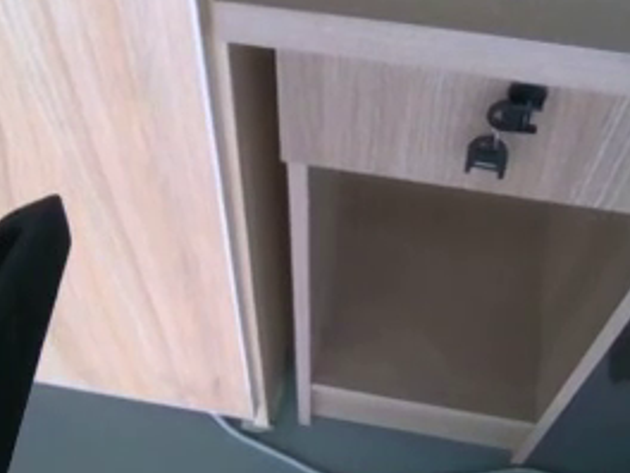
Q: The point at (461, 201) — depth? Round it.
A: 108 cm
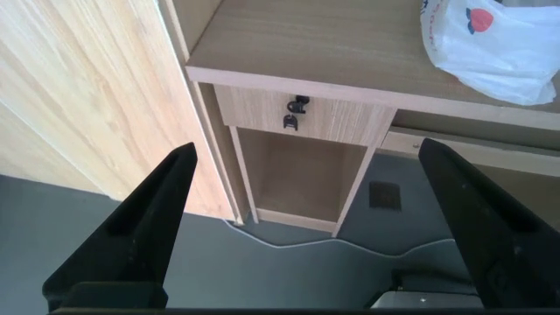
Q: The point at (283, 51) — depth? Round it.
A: 45 cm
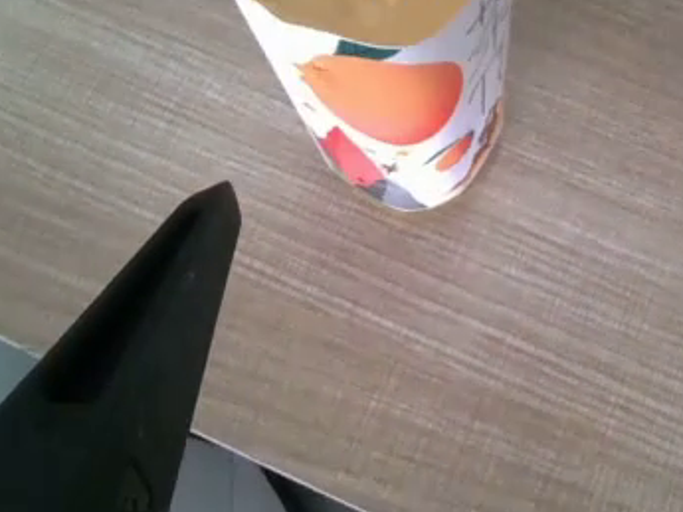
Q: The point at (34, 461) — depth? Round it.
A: 7 cm
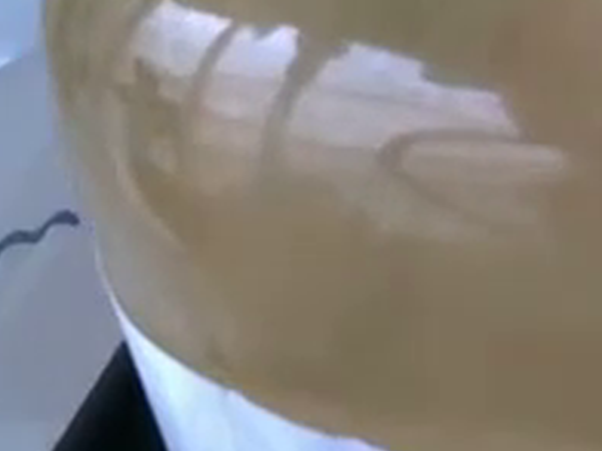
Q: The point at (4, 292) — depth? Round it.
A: 25 cm
